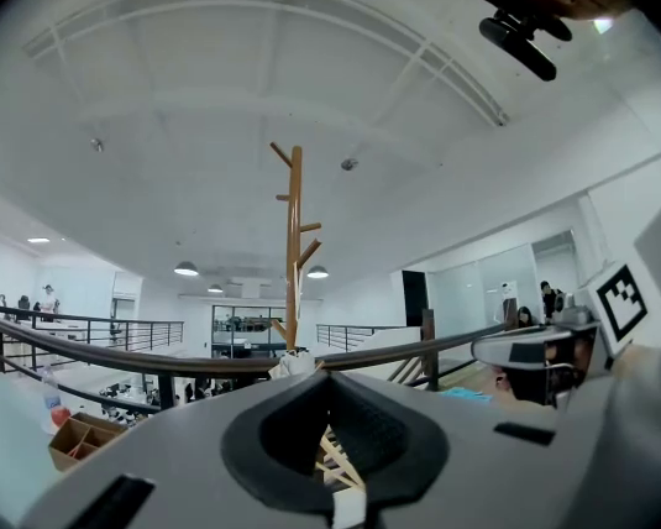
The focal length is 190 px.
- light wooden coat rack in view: yes
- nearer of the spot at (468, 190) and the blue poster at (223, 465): not in the image
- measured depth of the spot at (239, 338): 623cm
